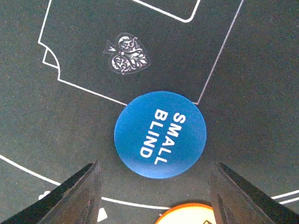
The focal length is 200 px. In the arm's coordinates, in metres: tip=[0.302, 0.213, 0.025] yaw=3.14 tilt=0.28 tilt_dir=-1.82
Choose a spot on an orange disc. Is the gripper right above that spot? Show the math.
Orange disc: at (189, 215)
Where the gripper would land: (154, 160)
Offset right in the picture ≈ 0.021 m
Offset up in the picture ≈ -0.036 m
Picture right, in the arm's axes = (cos(yaw), sin(yaw)) = (cos(3.14), sin(3.14)) = (-1.000, 0.002)
Picture up, in the arm's axes = (-sin(yaw), cos(yaw)) = (-0.002, -1.000)
Move = offset right · picture right + offset up · picture up = 0.021 · (-1.000, 0.002) + (-0.036) · (-0.002, -1.000) = (-0.021, 0.036) m
New position = tip + move = (0.302, 0.213) + (-0.021, 0.036) = (0.281, 0.249) m
Distance to move = √((-0.021)² + 0.036²) = 0.042 m
Lined up (within 0.02 m)? 0.042 ≥ 0.02, so no
